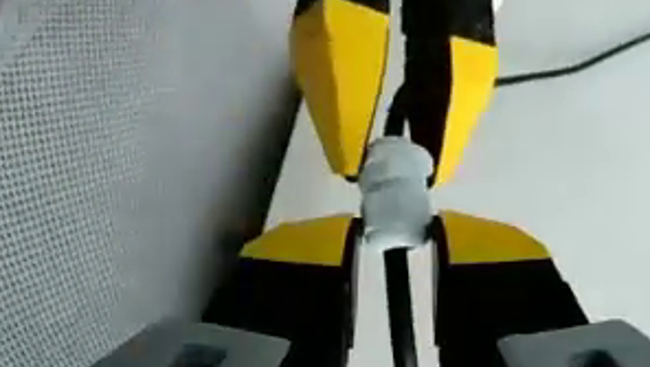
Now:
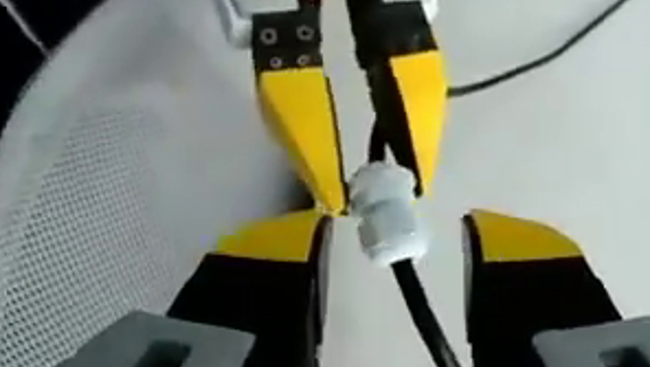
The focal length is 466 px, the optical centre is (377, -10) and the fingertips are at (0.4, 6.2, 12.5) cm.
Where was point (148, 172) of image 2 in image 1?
[135, 63]
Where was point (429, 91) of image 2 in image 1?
[477, 83]
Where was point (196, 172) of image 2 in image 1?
[184, 76]
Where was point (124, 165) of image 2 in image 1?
[112, 50]
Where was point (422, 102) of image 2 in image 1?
[468, 92]
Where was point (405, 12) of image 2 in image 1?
out of view
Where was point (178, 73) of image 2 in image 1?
out of view
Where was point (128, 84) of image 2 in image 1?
out of view
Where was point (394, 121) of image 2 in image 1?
[421, 99]
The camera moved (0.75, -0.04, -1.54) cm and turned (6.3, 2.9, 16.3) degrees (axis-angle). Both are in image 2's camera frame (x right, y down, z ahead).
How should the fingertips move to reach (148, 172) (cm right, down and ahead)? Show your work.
Match in image 1: (135, 63)
Lens distortion: too large to triangulate
Depth ≈ 23.6 cm
Right of the camera ≈ -13.6 cm
Down from the camera ≈ 10.8 cm
From the fingertips = (right, down, depth) - fingertips = (-13.6, 10.8, 23.6) - (0.4, 6.2, 12.5) = (-14.0, 4.6, 11.1) cm
Between the fingers? no
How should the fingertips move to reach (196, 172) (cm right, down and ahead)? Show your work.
Match in image 1: (184, 76)
Lens distortion: too large to triangulate
Depth ≈ 26.5 cm
Right of the camera ≈ -11.6 cm
Down from the camera ≈ 11.6 cm
From the fingertips = (right, down, depth) - fingertips = (-11.6, 11.6, 26.5) - (0.4, 6.2, 12.5) = (-12.0, 5.4, 14.0) cm
Between the fingers? no
